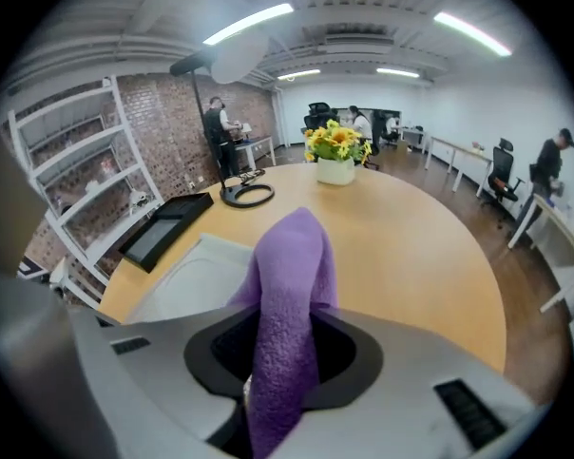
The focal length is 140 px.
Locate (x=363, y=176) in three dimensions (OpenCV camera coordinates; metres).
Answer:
(0.274, -0.190, 0.461)

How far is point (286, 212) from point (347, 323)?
0.304 metres

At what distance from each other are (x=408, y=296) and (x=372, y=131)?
9.680ft

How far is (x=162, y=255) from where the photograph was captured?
28.8cm

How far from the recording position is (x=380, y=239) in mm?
241

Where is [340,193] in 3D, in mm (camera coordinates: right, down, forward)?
(152, -102, 387)

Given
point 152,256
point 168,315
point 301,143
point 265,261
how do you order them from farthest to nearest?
point 301,143 > point 152,256 > point 168,315 > point 265,261

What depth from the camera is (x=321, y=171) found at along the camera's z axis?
0.434 m

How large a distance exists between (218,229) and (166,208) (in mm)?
330

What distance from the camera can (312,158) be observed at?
1.347 feet

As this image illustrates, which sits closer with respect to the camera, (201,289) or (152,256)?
(201,289)

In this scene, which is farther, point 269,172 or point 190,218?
point 269,172

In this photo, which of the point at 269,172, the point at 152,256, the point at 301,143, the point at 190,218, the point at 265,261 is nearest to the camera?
the point at 265,261

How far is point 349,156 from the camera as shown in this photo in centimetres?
35.6

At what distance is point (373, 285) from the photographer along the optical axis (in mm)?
182

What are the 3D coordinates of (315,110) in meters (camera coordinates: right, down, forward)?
(0.351, -1.465, 1.453)

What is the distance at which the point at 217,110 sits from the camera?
179.4cm

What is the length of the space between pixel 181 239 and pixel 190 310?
0.220 meters

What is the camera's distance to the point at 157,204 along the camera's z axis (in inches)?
46.75

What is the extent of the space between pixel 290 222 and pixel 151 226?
57.8 cm

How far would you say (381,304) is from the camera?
159mm

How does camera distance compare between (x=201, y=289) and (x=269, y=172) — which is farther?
(x=269, y=172)

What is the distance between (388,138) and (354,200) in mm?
5404
